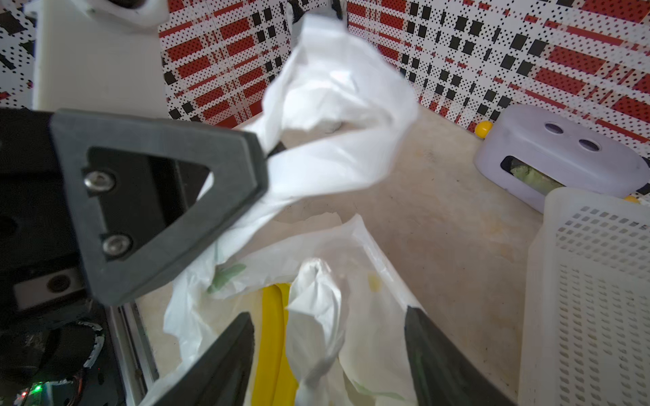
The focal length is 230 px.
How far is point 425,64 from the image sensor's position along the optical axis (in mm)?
556

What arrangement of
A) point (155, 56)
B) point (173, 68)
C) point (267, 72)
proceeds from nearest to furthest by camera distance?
point (155, 56) < point (173, 68) < point (267, 72)

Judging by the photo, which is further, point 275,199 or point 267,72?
point 267,72

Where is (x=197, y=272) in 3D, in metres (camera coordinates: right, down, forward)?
(-0.053, 0.028, 0.092)

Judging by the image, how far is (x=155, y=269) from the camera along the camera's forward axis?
0.260 ft

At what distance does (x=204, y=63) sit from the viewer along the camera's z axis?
0.51 meters

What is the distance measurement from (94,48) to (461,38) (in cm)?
58.3

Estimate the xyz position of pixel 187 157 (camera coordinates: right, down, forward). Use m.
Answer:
(-0.044, -0.012, 0.071)

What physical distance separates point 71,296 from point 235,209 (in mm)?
81

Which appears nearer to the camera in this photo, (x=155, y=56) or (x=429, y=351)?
(x=429, y=351)

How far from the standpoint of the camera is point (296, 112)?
5.9 cm

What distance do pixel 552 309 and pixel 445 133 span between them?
0.39 meters

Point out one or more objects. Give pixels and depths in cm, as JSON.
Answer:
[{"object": "raised handle", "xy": [337, 98], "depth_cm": 5.3}]

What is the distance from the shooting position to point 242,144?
0.212 ft

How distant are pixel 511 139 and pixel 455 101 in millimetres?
221

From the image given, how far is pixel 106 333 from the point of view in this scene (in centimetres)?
34.4

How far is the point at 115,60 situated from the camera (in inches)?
4.17

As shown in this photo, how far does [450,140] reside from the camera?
520mm
